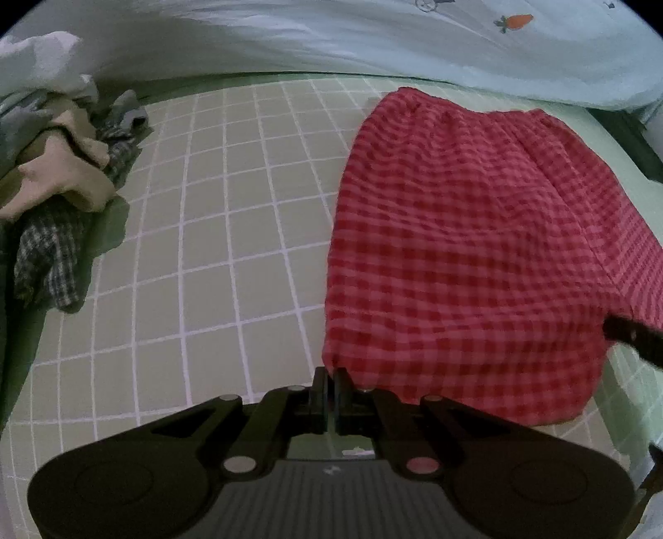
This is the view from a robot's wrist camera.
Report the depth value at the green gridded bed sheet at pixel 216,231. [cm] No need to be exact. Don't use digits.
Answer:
twenty-three centimetres
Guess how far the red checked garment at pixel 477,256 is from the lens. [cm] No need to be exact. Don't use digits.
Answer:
twenty-two centimetres
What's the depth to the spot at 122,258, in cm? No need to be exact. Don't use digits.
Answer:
twenty-one centimetres
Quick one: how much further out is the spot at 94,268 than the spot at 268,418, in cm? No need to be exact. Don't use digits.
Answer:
thirteen centimetres
